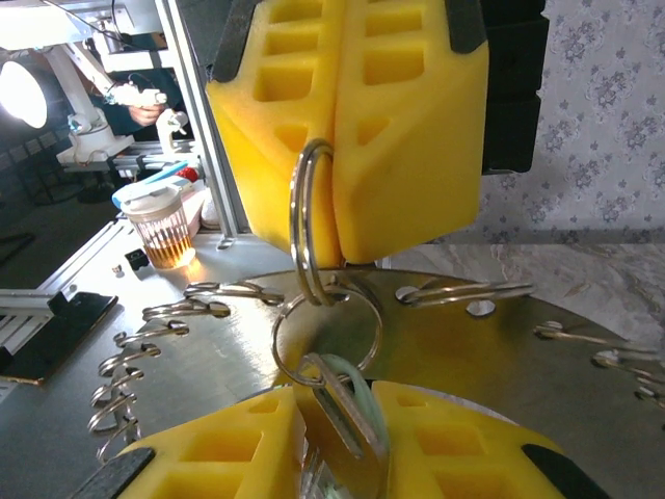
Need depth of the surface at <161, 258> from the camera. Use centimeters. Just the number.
68.0
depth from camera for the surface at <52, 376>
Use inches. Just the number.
20.4
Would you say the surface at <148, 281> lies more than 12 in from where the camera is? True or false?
True.
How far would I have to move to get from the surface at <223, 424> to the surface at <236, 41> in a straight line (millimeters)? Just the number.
74
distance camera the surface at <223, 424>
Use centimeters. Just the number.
7.2
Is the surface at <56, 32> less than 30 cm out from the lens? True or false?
False.
